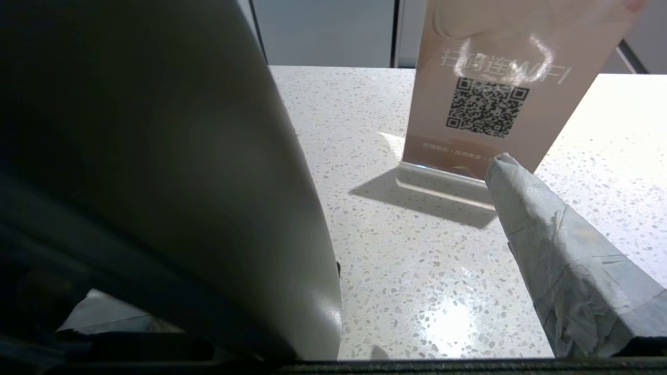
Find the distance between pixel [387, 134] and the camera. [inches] Close to 12.6 inches.
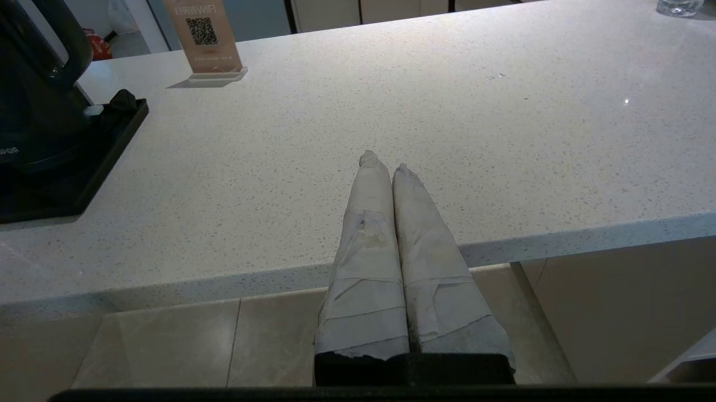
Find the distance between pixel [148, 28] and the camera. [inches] Close to 70.1 inches.
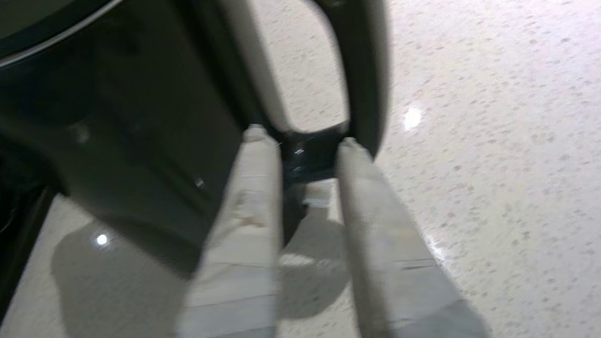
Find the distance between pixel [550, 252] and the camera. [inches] Close to 10.1 inches.
